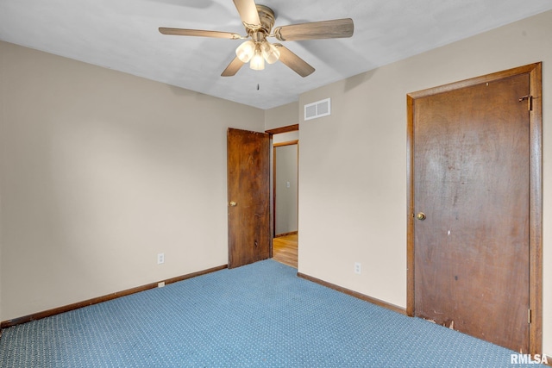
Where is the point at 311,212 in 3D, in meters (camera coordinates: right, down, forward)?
(0.46, 0.36, 3.27)

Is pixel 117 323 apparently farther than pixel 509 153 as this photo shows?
Yes

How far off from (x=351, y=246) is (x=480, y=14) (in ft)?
7.33

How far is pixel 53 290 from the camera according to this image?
239cm

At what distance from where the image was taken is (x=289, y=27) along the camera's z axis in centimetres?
150

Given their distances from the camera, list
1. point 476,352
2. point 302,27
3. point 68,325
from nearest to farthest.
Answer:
point 302,27, point 476,352, point 68,325

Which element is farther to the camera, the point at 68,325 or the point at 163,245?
the point at 163,245

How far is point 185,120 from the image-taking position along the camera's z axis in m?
3.29

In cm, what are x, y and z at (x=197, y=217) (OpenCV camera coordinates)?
(-105, 45, 341)

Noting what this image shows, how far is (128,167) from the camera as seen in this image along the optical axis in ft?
9.32

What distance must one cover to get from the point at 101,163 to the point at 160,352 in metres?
1.91

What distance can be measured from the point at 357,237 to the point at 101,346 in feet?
8.08

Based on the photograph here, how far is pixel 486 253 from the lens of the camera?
6.64ft

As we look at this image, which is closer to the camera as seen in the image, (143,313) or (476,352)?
(476,352)

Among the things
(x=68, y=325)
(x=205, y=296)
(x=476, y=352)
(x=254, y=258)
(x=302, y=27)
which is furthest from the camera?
(x=254, y=258)

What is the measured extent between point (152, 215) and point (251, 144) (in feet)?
5.67

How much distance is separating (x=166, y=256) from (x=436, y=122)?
3213 mm

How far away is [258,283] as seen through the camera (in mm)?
3158

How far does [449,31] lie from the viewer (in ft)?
6.54

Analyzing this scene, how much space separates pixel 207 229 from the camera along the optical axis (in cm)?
351

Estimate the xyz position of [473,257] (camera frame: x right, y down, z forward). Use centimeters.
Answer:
(161, 59, 208)

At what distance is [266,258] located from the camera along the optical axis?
13.7ft

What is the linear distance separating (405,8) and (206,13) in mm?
1347
